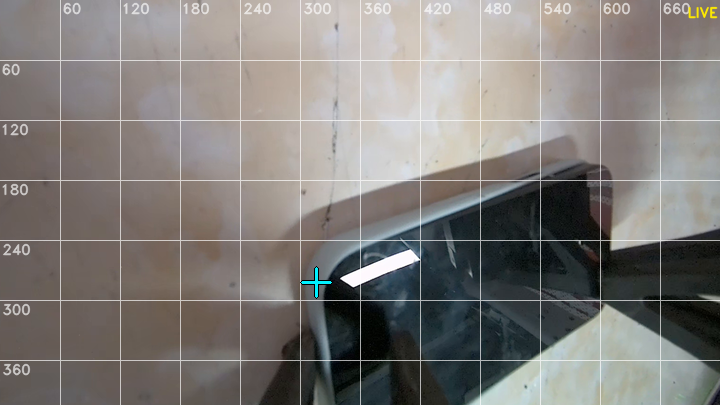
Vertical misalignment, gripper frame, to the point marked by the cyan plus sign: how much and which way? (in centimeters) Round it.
2 centimeters up
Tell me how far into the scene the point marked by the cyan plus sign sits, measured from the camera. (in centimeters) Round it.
9 centimeters
